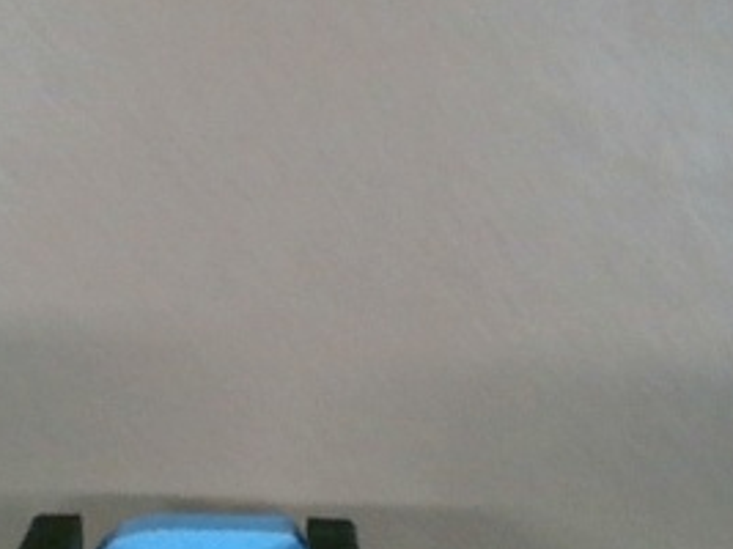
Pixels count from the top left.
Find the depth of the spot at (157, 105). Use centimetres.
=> Looking through the camera, the spot at (157, 105) is about 19.0 centimetres away.
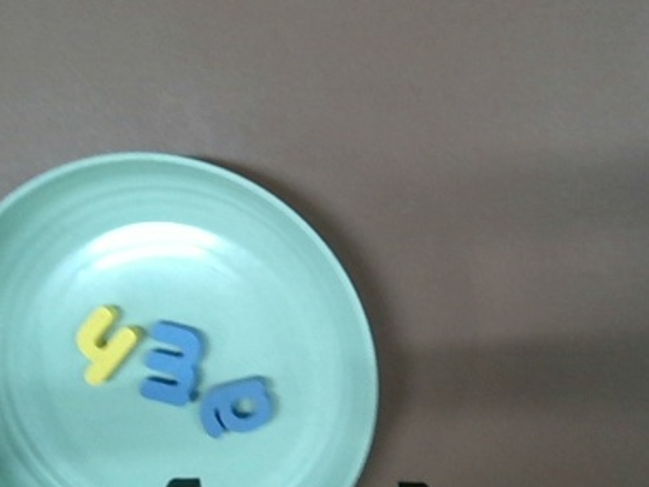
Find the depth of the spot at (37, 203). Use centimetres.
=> Looking through the camera, the spot at (37, 203) is about 29.4 centimetres away.
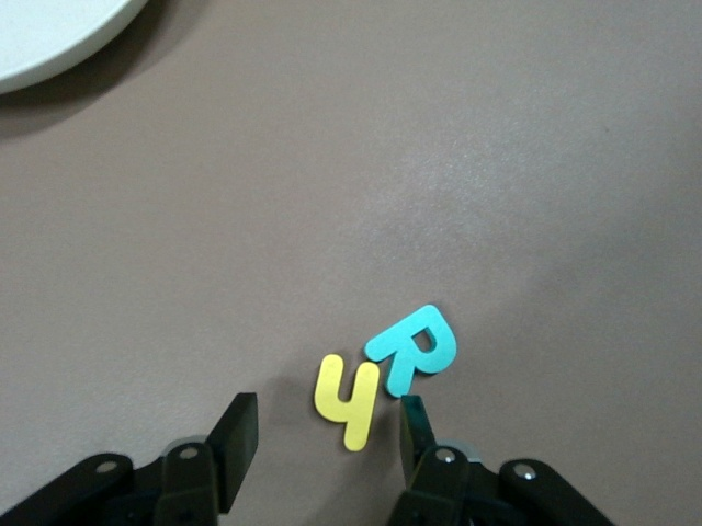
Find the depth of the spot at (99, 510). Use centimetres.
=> Looking through the camera, the spot at (99, 510) is about 9.8 centimetres away.
